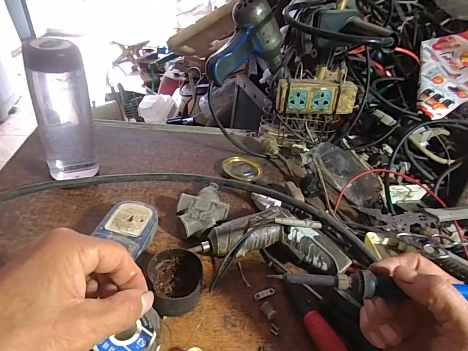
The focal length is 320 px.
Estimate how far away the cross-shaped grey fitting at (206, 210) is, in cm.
44.2
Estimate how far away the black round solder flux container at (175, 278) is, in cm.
33.8
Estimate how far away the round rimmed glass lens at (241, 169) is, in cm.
54.3
